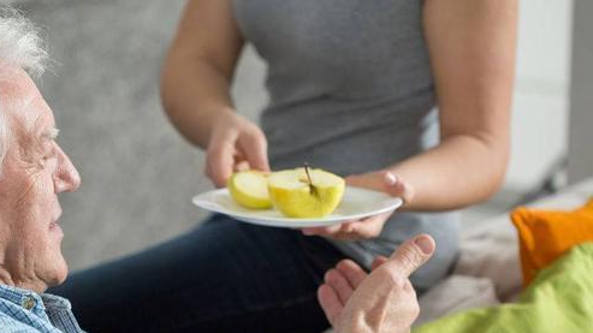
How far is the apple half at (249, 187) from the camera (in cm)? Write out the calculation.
Opposite edges: (228, 189), (268, 189)
Physical size: about 3.8 cm
Size in the image = 268 - 228 = 40 px
Focal length: about 2520 px
Distance from the camera = focal length * physical size / size in the image = 2520 * 3.8 / 40 = 239.4 cm
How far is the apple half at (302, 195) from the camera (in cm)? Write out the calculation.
Opposite edges: (267, 186), (346, 186)
Physical size: about 7.3 cm
Size in the image = 346 - 267 = 79 px
Distance from the camera = focal length * physical size / size in the image = 2520 * 7.3 / 79 = 232.9 cm
